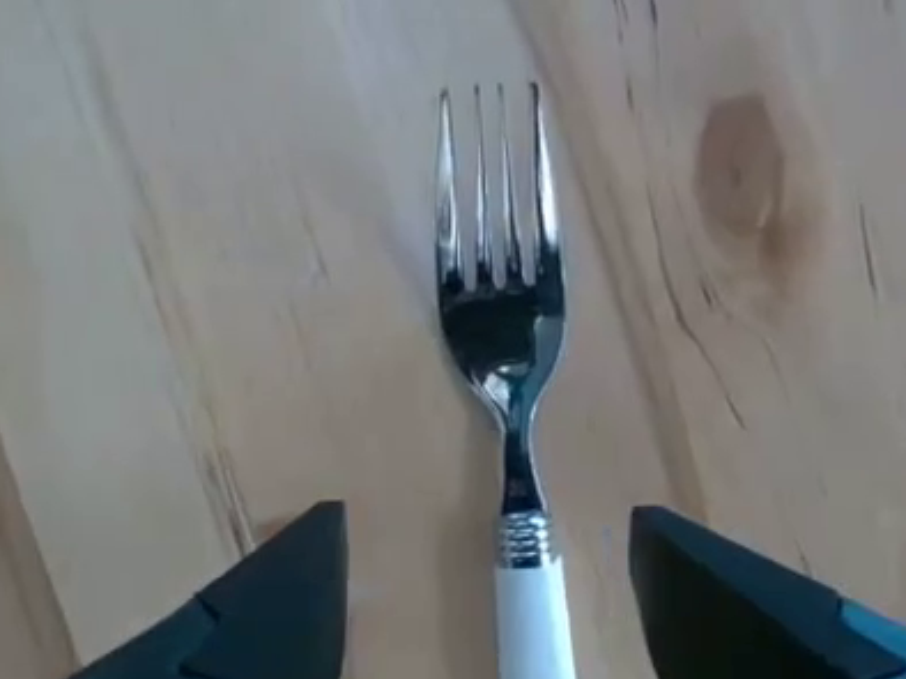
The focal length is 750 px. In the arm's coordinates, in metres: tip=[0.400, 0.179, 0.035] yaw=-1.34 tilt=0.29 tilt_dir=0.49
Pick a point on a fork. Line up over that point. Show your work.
Fork: at (516, 489)
Going straight down, the gripper lands at: (505, 488)
Error right in the picture ~ 0.002 m
Error up in the picture ~ 0.001 m
Picture right, in the arm's axes = (cos(yaw), sin(yaw)) = (cos(-1.34), sin(-1.34)) = (0.229, -0.973)
Picture up, in the arm's axes = (-sin(yaw), cos(yaw)) = (0.973, 0.229)
Move = error right * picture right + error up * picture up = 0.002 * (0.229, -0.973) + 0.001 * (0.973, 0.229) = (0.001, -0.002) m
New position = tip + move = (0.400, 0.179) + (0.001, -0.002) = (0.401, 0.177) m
Length of the move = sqrt(0.001**2 + (-0.002)**2) = 0.002 m
Lined up to begin with (within 0.02 m)? 0.002 < 0.02, so yes
